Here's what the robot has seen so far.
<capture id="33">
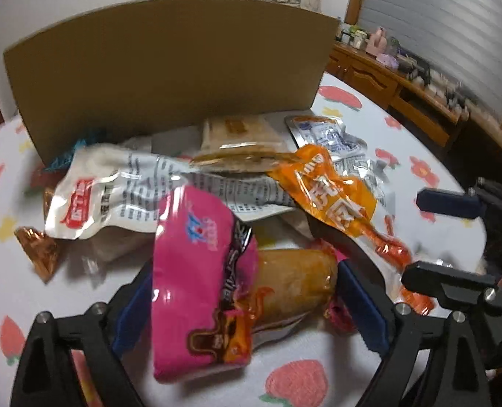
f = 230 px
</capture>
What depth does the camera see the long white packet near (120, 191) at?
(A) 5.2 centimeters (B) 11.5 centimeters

B

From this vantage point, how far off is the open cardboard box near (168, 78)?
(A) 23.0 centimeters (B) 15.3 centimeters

B

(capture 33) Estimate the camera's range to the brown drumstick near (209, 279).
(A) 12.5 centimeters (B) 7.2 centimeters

B

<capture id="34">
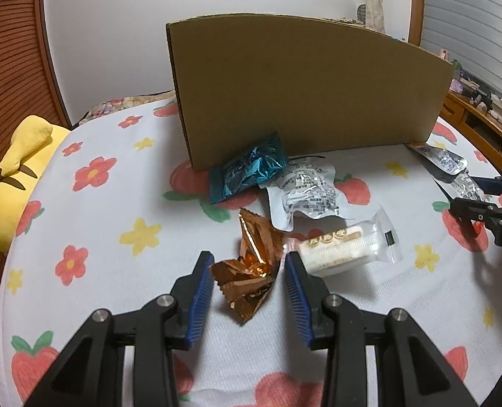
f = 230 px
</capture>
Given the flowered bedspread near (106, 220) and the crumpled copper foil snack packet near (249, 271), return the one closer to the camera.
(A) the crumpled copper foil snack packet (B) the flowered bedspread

A

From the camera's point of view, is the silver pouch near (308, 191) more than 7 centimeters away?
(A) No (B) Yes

B

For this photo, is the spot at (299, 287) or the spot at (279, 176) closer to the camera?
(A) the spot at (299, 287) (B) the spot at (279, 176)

A

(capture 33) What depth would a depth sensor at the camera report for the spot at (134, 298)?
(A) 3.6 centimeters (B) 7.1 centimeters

B

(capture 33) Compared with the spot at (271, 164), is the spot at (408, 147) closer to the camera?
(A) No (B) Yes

A

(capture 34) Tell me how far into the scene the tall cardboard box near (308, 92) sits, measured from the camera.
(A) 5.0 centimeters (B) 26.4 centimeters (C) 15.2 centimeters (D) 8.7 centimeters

C

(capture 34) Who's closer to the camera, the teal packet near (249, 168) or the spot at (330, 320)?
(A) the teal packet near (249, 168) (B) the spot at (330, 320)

B

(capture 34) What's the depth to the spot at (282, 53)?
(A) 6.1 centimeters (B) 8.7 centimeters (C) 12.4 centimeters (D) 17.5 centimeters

C

